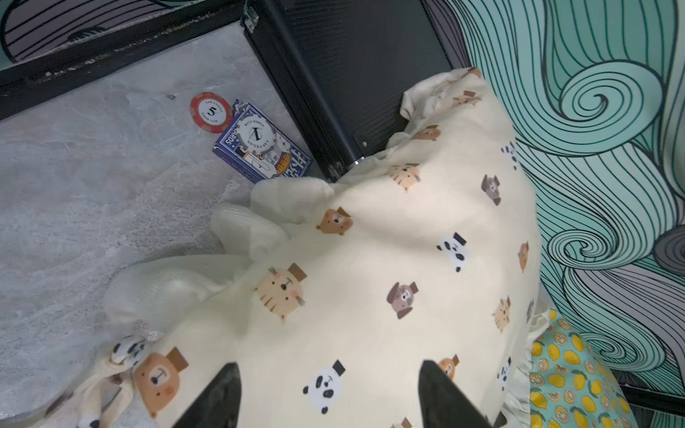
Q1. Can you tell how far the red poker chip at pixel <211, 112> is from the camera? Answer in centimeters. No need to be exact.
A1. 26 centimeters

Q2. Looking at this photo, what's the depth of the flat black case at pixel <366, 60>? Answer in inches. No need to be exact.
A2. 13 inches

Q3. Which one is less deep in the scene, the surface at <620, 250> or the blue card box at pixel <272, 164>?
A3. the blue card box at pixel <272, 164>

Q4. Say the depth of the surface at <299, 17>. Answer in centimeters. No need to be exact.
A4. 27 centimeters

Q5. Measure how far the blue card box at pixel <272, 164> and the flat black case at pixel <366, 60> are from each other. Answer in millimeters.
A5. 168 millimeters

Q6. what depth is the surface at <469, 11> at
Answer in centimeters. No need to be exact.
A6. 43 centimeters

